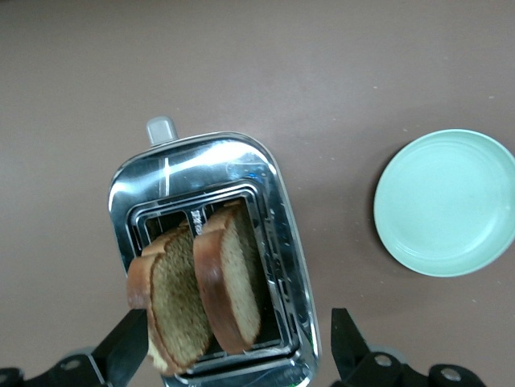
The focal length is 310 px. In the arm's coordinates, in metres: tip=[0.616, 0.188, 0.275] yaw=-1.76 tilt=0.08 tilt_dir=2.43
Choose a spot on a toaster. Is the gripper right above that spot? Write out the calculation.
Toaster: at (175, 183)
Going straight down, the gripper lands at: (254, 243)
Error right in the image ≈ -0.062 m
Error up in the image ≈ 0.059 m
Image right, in the arm's axes = (cos(yaw), sin(yaw)) = (cos(-1.76), sin(-1.76)) = (-0.188, -0.982)
Image up, in the arm's axes = (-sin(yaw), cos(yaw)) = (0.982, -0.188)
Move = error right × image right + error up × image up = -0.062 × (-0.188, -0.982) + 0.059 × (0.982, -0.188) = (0.070, 0.050) m
New position = tip + move = (0.616, 0.188) + (0.070, 0.050) = (0.686, 0.238) m
Length of the move = √(0.070² + 0.050²) = 0.086 m
Lined up (within 0.02 m)? 0.086 ≥ 0.02, so no
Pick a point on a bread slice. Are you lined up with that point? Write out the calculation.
Bread slice: at (229, 274)
Going straight down, the gripper lands at: (254, 243)
Error right in the image ≈ -0.015 m
Error up in the image ≈ -0.006 m
Image right, in the arm's axes = (cos(yaw), sin(yaw)) = (cos(-1.76), sin(-1.76)) = (-0.188, -0.982)
Image up, in the arm's axes = (-sin(yaw), cos(yaw)) = (0.982, -0.188)
Move = error right × image right + error up × image up = -0.015 × (-0.188, -0.982) + (-0.006) × (0.982, -0.188) = (-0.003, 0.016) m
New position = tip + move = (0.616, 0.188) + (-0.003, 0.016) = (0.613, 0.204) m
Length of the move = √((-0.003)² + 0.016²) = 0.016 m
Lined up (within 0.02 m)? 0.016 < 0.02, so yes
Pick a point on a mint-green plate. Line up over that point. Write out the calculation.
Mint-green plate: at (444, 201)
Going straight down, the gripper lands at: (254, 243)
Error right in the image ≈ 0.255 m
Error up in the image ≈ 0.007 m
Image right, in the arm's axes = (cos(yaw), sin(yaw)) = (cos(-1.76), sin(-1.76)) = (-0.188, -0.982)
Image up, in the arm's axes = (-sin(yaw), cos(yaw)) = (0.982, -0.188)
Move = error right × image right + error up × image up = 0.255 × (-0.188, -0.982) + 0.007 × (0.982, -0.188) = (-0.041, -0.252) m
New position = tip + move = (0.616, 0.188) + (-0.041, -0.252) = (0.575, -0.064) m
Length of the move = √((-0.041)² + (-0.252)²) = 0.255 m
Lined up already (within 0.02 m)? 0.255 ≥ 0.02, so no
